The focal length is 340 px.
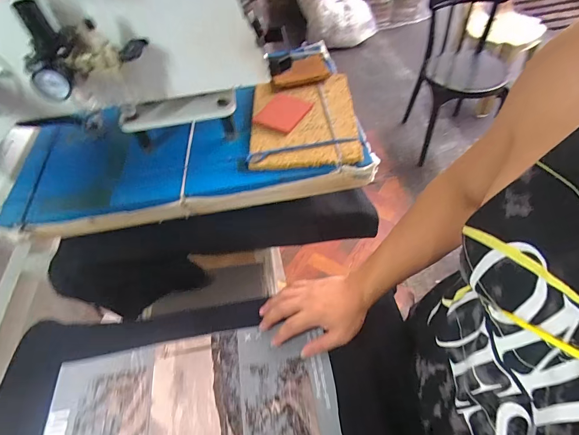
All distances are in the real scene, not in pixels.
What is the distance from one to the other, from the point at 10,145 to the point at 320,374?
26.68 inches

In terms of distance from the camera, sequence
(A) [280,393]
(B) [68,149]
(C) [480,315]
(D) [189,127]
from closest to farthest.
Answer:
(C) [480,315] → (A) [280,393] → (D) [189,127] → (B) [68,149]

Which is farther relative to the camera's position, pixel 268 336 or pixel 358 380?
pixel 358 380

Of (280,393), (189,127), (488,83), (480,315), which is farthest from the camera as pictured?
(488,83)

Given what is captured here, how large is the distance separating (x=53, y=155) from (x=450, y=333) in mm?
722

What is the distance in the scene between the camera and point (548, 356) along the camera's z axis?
22.6 cm

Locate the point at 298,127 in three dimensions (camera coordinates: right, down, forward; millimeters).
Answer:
(17, -164, 617)

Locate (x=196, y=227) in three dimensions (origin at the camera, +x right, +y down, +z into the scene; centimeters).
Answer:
(-18.4, 1.9, 67.3)

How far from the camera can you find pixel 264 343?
1.684 ft

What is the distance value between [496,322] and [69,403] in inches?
22.12

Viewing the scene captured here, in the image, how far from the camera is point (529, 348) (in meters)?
0.240

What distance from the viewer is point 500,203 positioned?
25.3 centimetres

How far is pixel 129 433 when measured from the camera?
457mm

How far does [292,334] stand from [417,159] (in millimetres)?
1868

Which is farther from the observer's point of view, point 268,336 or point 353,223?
point 353,223

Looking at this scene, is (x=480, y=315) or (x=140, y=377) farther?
(x=140, y=377)

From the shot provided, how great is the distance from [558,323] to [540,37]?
2.585 m

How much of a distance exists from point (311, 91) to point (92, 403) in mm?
644

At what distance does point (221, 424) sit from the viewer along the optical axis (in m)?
0.450

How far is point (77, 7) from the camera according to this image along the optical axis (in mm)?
437

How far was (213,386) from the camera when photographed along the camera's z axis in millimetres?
482

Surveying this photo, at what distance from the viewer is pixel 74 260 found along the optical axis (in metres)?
0.661

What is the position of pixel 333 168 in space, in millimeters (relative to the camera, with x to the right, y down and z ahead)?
(73, -80, 560)
